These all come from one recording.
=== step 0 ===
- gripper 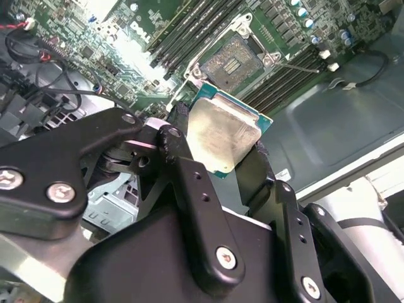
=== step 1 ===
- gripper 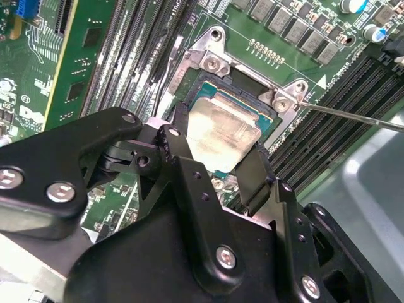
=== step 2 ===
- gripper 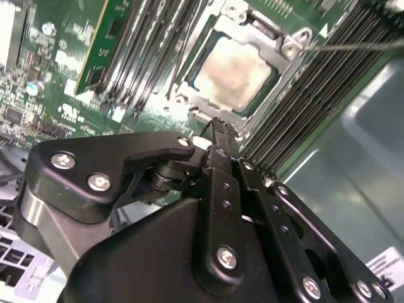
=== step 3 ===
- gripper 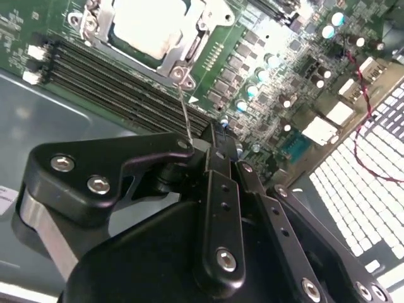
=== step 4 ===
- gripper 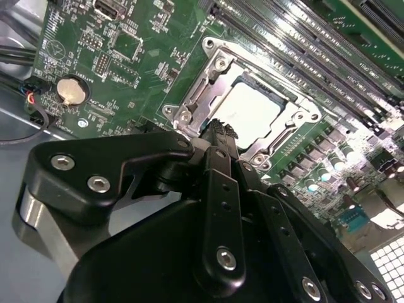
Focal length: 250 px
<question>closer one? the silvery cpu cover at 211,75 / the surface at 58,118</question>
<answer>the silvery cpu cover at 211,75</answer>
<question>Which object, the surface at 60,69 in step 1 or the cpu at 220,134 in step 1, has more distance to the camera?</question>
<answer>the cpu at 220,134 in step 1</answer>
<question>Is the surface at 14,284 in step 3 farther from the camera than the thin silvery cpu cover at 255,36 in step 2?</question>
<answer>yes</answer>
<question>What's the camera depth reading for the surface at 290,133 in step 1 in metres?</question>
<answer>0.160 meters</answer>
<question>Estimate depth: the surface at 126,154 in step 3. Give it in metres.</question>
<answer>0.087 meters</answer>
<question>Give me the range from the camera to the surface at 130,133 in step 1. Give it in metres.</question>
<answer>0.100 meters</answer>
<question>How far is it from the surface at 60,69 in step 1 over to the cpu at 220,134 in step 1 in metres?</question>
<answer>0.084 meters</answer>
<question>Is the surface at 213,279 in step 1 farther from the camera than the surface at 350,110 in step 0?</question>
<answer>no</answer>
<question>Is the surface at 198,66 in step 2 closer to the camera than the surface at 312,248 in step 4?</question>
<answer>no</answer>
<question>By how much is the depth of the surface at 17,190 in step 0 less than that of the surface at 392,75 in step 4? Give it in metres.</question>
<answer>0.107 meters</answer>
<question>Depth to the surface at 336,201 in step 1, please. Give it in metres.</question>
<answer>0.167 meters</answer>
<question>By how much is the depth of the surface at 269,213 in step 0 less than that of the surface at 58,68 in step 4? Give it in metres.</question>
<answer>0.067 meters</answer>
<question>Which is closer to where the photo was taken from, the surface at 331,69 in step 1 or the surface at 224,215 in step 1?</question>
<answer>the surface at 224,215 in step 1</answer>
